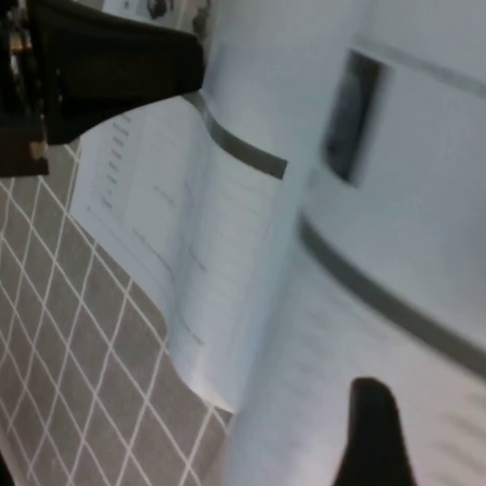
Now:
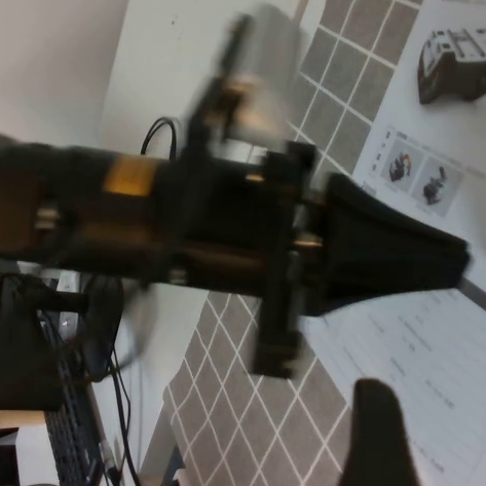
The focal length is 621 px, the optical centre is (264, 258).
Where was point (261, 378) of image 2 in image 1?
[47, 291]
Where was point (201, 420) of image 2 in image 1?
[1, 352]
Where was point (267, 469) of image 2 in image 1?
[64, 387]
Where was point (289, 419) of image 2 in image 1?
[76, 329]
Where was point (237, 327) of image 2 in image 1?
[19, 240]
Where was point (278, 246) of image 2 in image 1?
moved
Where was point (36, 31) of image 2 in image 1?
out of view
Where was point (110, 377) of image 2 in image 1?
out of view
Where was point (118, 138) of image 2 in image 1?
out of view
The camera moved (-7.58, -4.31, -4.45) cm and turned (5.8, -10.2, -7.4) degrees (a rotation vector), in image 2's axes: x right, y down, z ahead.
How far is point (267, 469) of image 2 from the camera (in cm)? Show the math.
In image 1: (64, 387)
Lens distortion: small
Without the rotation = (64, 387) rotated by (-5.8, 10.2, 7.4) degrees = (159, 428)
Parallax in x = 159 - 267 = -108 px
Pixels from centre = 159 - 264 = -105 px
Depth = (focal length * move right - pixels from centre * move ahead) / parallax = (621 * (-7.58) - (-105) * (-4.45)) / (-108) = (-4707.18 - 467.25) / (-108) = -5174.43 / (-108) = 47.9 cm
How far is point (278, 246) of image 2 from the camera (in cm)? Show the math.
In image 1: it moved, so can't triangulate
Depth ~ 24.6 cm
